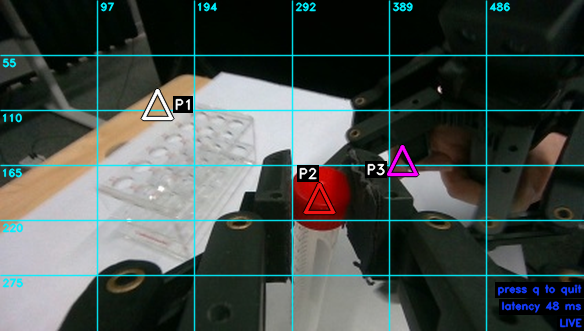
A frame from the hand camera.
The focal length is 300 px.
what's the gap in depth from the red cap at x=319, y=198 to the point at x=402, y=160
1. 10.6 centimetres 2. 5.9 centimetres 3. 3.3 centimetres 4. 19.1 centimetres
1.
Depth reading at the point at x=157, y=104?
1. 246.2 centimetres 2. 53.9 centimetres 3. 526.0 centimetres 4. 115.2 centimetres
2.
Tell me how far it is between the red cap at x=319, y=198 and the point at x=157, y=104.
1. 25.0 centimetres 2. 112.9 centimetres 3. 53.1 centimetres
3.
